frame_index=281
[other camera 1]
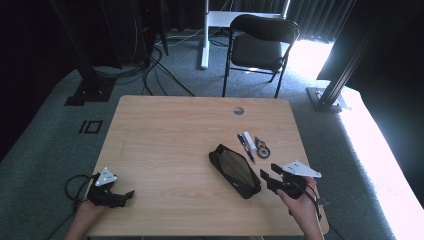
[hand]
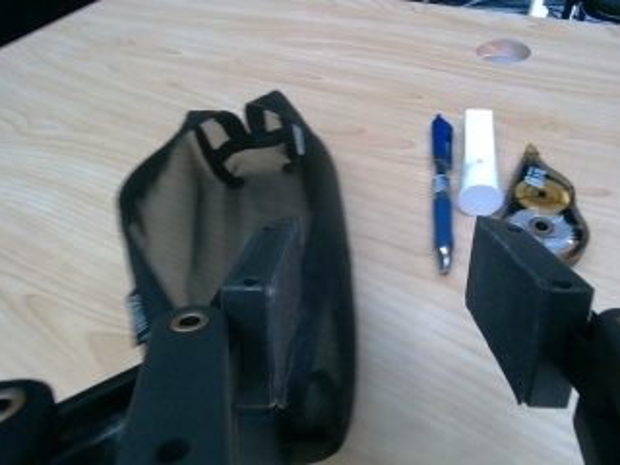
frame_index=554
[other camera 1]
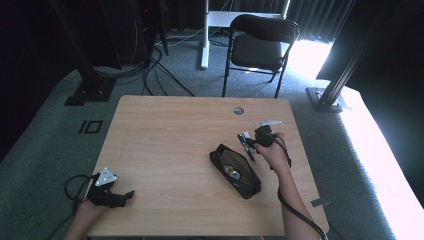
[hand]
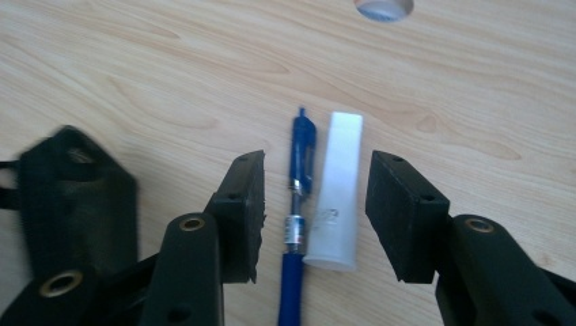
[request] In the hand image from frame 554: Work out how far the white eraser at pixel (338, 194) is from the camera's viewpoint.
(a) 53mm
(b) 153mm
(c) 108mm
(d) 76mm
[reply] (b)
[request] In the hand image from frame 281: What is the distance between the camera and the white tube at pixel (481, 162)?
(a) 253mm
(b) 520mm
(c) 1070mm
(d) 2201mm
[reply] (a)
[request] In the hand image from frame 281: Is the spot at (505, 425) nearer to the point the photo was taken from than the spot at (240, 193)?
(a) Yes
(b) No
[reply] (a)
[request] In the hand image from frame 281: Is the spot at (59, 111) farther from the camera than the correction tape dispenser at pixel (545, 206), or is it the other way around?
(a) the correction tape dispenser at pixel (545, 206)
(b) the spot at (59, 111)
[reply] (b)
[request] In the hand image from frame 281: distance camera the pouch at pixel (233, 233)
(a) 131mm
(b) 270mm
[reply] (b)
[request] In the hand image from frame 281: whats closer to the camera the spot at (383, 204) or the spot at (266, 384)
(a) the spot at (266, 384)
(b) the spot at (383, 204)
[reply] (a)
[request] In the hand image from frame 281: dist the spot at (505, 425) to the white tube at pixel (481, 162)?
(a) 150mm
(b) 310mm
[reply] (a)
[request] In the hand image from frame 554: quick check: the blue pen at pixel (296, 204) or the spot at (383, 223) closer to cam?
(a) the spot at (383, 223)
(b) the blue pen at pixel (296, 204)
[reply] (a)
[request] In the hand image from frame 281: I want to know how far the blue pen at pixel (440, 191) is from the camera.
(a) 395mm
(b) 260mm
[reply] (b)
